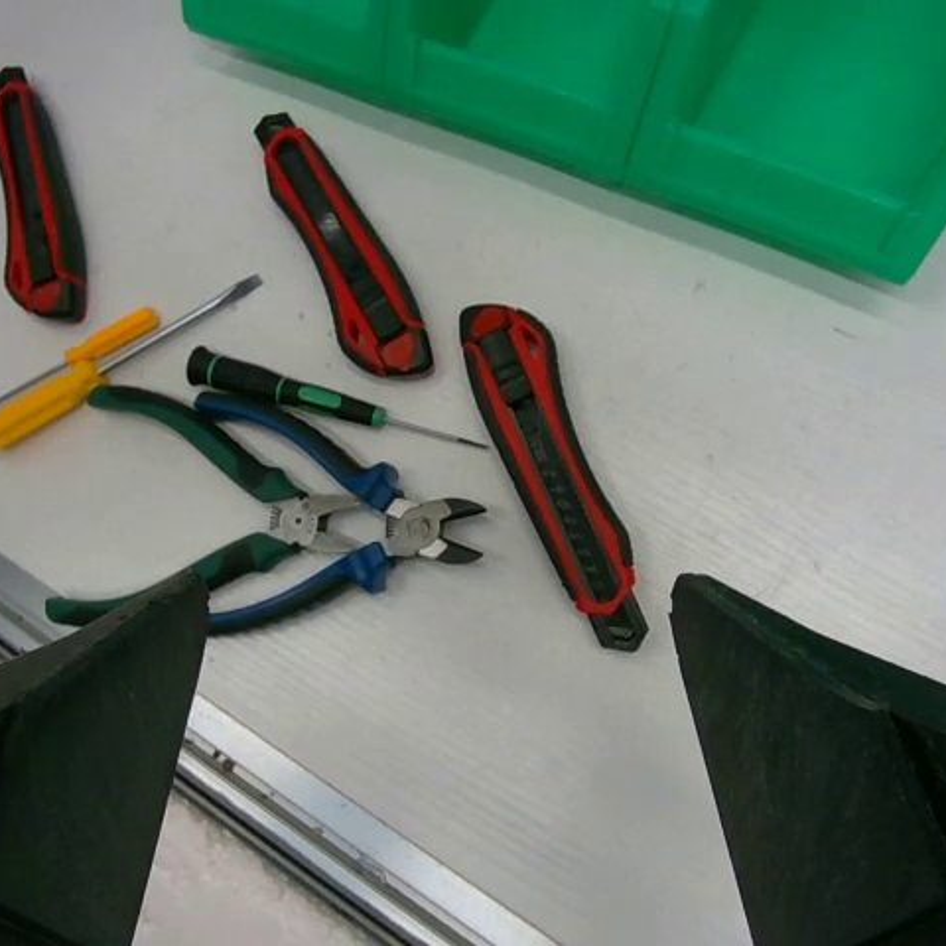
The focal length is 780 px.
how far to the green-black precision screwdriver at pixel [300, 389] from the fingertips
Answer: About 22.0 cm.
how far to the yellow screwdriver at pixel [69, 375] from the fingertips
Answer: About 29.9 cm.
